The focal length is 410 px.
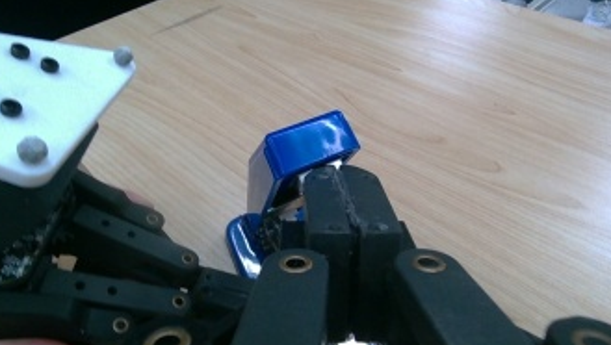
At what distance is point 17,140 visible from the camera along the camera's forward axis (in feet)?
0.280

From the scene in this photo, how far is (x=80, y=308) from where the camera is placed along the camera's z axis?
123mm

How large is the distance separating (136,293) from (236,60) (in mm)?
274

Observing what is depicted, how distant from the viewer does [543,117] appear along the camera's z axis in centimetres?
29.7

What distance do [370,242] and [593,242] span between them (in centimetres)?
20.8

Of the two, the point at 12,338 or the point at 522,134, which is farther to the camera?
the point at 522,134

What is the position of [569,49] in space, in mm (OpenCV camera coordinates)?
(240, -112, 367)

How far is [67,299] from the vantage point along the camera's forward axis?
0.120m

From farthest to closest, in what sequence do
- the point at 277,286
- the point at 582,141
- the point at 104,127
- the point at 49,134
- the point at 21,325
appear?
1. the point at 104,127
2. the point at 582,141
3. the point at 21,325
4. the point at 49,134
5. the point at 277,286

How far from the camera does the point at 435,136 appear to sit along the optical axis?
0.287 metres

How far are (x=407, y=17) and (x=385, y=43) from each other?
63 millimetres

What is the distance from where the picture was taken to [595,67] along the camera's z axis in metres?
0.342

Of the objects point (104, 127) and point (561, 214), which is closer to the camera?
point (561, 214)

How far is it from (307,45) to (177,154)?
0.176 meters

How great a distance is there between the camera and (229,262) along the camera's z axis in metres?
0.220

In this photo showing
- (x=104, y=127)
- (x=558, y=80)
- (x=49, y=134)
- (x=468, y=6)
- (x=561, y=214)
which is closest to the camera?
(x=49, y=134)

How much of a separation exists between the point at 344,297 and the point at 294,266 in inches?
0.62

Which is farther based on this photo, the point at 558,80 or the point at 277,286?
the point at 558,80

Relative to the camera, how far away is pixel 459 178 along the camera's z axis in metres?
0.257

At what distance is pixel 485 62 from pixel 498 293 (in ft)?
0.752

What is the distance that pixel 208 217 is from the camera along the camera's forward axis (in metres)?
0.242

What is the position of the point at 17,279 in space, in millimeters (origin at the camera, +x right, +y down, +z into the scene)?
(-83, 31, 115)

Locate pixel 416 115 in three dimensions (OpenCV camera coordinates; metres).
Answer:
(0.084, -0.043, 0.305)
